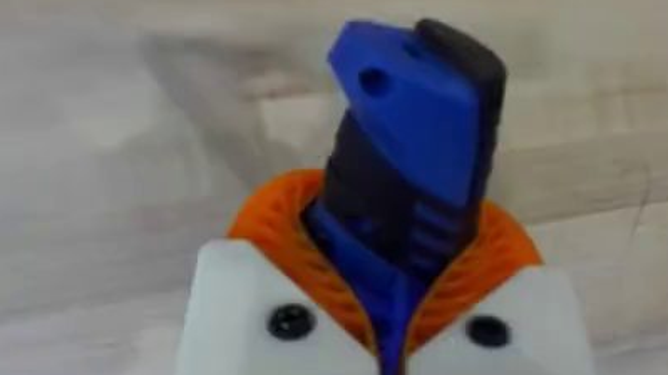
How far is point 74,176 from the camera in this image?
0.328m

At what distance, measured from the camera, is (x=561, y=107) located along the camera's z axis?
1.218 ft

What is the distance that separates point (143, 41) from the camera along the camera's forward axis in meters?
0.328

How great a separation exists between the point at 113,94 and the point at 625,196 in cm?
31.2

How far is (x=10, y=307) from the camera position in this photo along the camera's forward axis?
0.326 meters

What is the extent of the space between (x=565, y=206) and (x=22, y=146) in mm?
308

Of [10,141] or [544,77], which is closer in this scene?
[10,141]

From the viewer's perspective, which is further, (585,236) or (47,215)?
(585,236)

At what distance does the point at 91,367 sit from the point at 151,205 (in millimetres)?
90

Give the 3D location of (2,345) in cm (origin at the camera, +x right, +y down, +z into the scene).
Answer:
(-16.7, 8.0, 32.6)

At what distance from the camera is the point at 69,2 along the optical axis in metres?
0.321

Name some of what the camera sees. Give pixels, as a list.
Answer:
- screwdriver [405, 151]

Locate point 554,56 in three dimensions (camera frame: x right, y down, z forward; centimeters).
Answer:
(13.7, -8.1, 36.8)

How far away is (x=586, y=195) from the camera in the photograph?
0.377m

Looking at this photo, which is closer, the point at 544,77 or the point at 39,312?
the point at 39,312

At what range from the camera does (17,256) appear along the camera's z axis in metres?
0.325

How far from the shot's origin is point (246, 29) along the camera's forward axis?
0.337m

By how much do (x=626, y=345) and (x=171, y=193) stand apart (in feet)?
0.974
